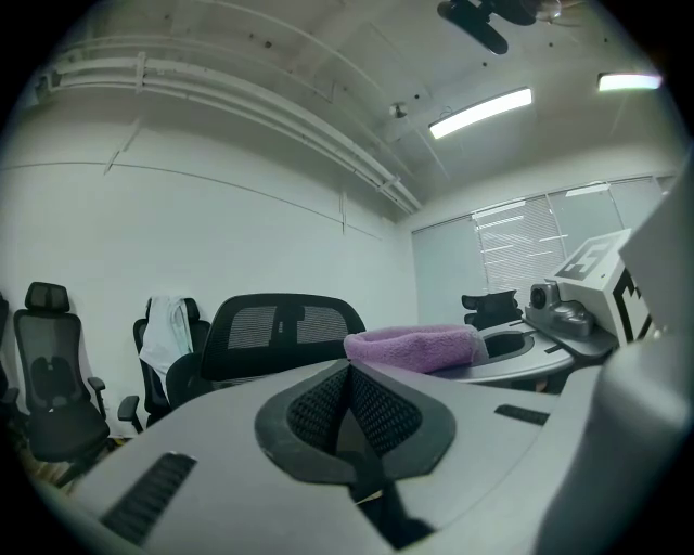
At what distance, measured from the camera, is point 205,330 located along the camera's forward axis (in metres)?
0.86

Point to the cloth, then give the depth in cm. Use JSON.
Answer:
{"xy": [418, 348], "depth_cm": 10.0}

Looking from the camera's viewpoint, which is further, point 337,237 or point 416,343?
point 337,237

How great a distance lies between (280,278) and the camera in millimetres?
1337

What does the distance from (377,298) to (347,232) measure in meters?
0.96

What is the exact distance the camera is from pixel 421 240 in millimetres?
2530

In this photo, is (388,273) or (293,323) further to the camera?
(388,273)

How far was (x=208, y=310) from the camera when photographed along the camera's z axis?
927 millimetres

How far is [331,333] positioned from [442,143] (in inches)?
124.07

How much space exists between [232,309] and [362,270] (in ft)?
6.08

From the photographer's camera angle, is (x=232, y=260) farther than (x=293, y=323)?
Yes

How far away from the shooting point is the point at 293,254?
144.9 centimetres

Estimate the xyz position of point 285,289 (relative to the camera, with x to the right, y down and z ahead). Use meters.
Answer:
(-0.535, 0.084, 1.358)

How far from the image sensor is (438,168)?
227.7cm

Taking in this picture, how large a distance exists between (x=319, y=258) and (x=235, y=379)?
57.05 inches

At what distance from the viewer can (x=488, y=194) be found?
1.78 metres

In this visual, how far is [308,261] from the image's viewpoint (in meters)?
1.55

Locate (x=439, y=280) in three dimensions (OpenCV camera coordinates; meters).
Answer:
(1.382, -0.001, 2.290)
